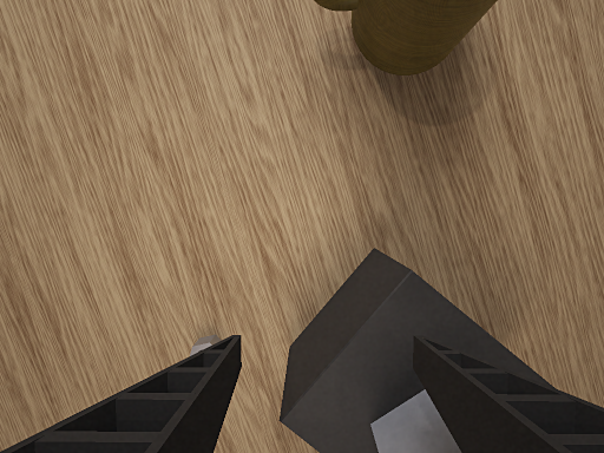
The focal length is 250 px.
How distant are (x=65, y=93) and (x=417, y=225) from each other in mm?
308

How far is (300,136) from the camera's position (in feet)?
0.661

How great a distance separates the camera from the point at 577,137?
196mm

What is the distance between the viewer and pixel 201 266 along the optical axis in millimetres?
211

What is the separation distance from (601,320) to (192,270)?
342mm

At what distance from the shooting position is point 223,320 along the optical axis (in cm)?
21.4

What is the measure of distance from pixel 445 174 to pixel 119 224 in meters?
0.273

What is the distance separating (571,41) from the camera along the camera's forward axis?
191 mm

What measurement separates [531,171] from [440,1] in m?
0.151

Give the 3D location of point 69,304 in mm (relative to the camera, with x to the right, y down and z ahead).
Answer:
(-203, 68, 217)

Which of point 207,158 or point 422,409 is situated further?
point 207,158

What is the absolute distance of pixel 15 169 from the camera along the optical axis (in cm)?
21.0

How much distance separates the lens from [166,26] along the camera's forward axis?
7.81 inches

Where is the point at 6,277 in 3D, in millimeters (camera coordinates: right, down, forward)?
(-257, 45, 217)

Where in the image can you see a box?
(373, 354)

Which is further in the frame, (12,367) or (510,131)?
(12,367)

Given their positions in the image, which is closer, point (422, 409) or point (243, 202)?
point (422, 409)

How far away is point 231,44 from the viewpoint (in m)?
0.198
